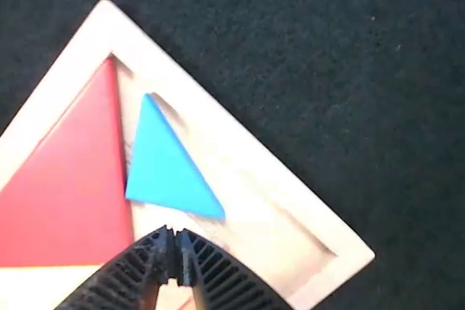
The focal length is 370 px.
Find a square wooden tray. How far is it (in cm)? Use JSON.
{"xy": [245, 154], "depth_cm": 13.0}
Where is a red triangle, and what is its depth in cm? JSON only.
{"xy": [59, 196], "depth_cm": 13.4}
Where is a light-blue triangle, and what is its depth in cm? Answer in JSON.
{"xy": [164, 167], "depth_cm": 13.2}
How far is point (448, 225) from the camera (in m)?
0.14
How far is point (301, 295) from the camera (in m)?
0.15
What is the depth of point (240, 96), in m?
0.12
